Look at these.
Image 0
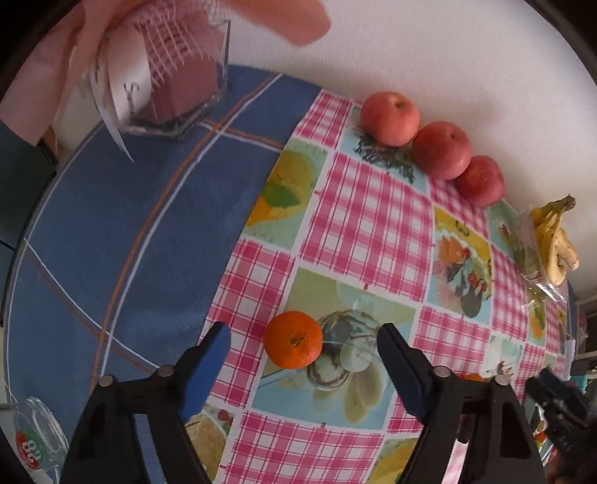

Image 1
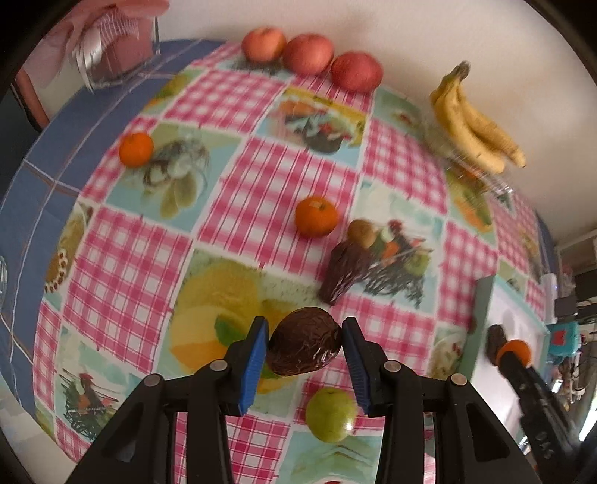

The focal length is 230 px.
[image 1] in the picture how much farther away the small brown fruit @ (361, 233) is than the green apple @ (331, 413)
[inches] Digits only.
2.0
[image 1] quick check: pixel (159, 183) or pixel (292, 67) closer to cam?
pixel (159, 183)
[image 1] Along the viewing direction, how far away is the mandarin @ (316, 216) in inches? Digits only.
7.0
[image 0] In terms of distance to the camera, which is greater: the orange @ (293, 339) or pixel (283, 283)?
pixel (283, 283)
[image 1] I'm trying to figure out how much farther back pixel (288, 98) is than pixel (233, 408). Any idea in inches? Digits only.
6.9
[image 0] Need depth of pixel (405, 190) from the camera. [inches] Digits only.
8.8
